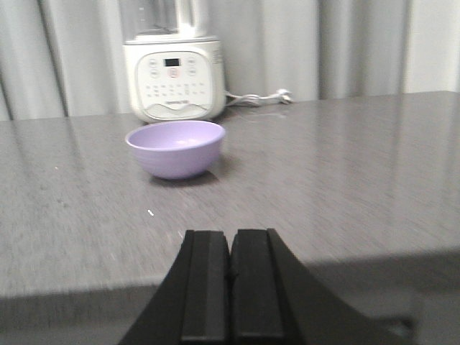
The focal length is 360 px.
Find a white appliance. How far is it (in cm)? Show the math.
Pixel: (175, 67)
Edge pixels: (125, 63), (221, 54)
Size in the image = √((221 - 125)² + (63 - 54)²) = 96 px
Actual size ≈ 19.3 cm
Depth = focal length × actual size / size in the image = 360 × 19.3 / 96 = 72.4 cm
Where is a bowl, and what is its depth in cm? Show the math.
Pixel: (175, 150)
Edge pixels: (133, 152), (220, 147)
Size in the image = √((220 - 133)² + (152 - 147)²) = 87 px
Actual size ≈ 11.2 cm
Depth = focal length × actual size / size in the image = 360 × 11.2 / 87 = 46.3 cm
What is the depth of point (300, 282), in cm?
8.5
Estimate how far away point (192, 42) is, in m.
0.692
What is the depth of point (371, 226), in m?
0.356
